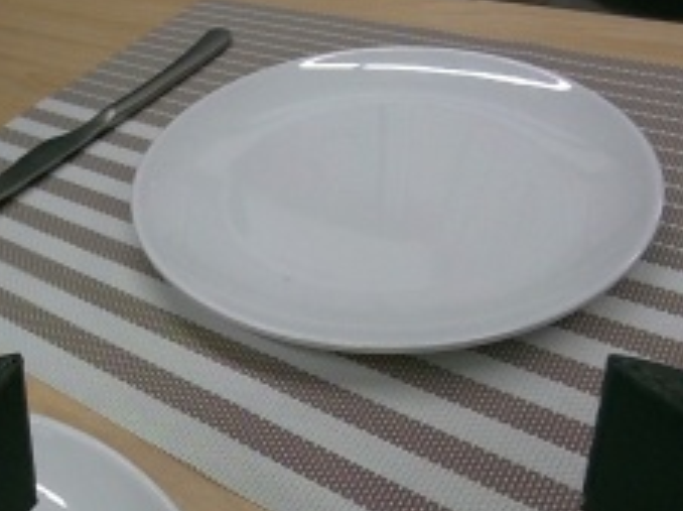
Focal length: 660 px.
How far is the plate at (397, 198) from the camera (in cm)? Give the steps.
Real size ≈ 19.3 cm
Opposite edges: (134, 199), (660, 199)
Size in the image = 660 − 134 = 526 px
Distance from the camera = focal length × real size ÷ size in the image = 660 × 19.3 ÷ 526 = 24.2 cm
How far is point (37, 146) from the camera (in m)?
0.328
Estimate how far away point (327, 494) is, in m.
0.186
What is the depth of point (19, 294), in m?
0.262
